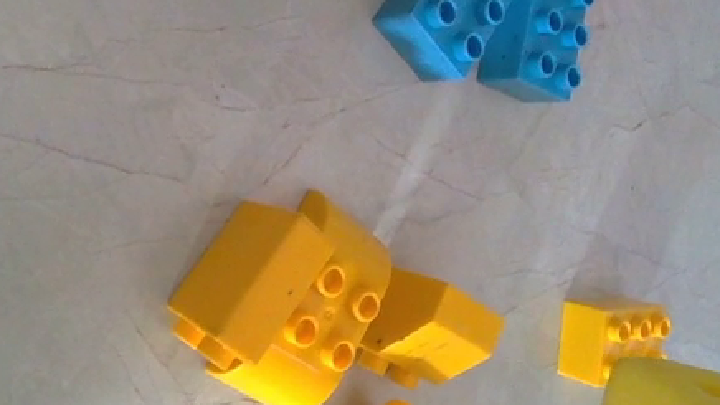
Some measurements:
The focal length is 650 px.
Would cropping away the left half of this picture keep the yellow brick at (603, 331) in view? yes
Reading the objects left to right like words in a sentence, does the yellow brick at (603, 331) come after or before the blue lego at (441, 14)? after
